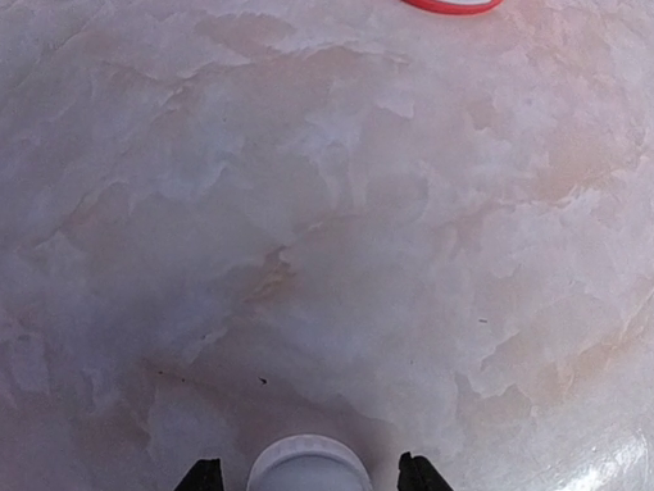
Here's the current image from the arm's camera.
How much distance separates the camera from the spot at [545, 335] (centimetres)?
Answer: About 11.3 cm.
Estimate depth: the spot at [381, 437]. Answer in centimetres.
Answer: About 10.6 cm.
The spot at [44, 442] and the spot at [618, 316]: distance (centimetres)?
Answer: About 16.9 cm.
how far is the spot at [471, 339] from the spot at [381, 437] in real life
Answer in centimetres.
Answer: About 3.4 cm.
